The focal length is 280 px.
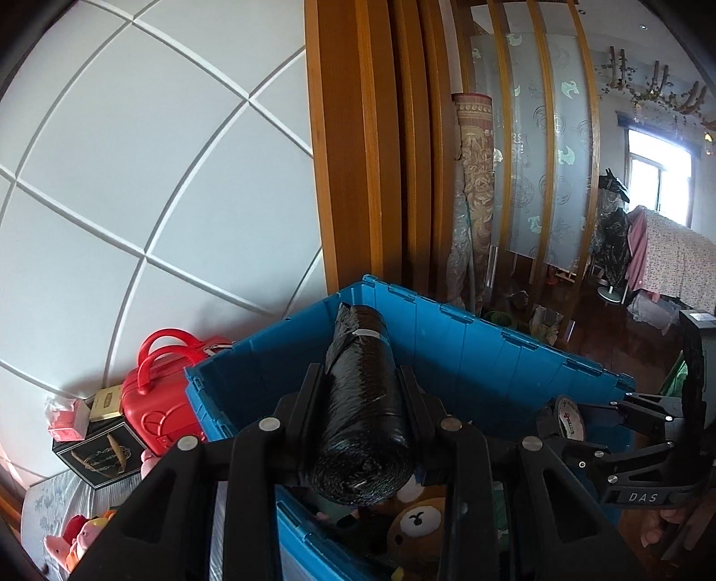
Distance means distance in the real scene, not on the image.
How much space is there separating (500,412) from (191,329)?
702 millimetres

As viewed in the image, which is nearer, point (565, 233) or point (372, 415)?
point (372, 415)

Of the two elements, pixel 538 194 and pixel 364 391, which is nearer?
pixel 364 391

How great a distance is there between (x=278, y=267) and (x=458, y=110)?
89.0 cm

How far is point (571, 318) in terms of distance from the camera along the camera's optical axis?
1050 millimetres

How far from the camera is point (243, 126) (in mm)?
499

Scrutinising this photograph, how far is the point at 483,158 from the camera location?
2.924 ft

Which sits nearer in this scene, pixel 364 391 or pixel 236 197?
pixel 364 391

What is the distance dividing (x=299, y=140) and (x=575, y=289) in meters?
1.281

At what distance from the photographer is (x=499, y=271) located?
128.7 centimetres

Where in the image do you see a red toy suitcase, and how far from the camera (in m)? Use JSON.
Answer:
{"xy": [157, 398], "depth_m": 0.392}

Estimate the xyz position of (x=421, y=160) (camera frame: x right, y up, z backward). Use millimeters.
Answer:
(183, 411, -699)

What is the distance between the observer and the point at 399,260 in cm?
77.9

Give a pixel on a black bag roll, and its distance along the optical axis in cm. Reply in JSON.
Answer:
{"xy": [365, 420], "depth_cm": 7.9}

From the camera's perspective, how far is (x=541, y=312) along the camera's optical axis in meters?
1.233

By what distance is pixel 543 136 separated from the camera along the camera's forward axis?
0.850 metres

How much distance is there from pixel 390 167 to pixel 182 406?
2.344ft

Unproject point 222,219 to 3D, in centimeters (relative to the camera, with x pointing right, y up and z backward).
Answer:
(-31.1, 19.3, -55.8)

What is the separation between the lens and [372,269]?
78.0cm
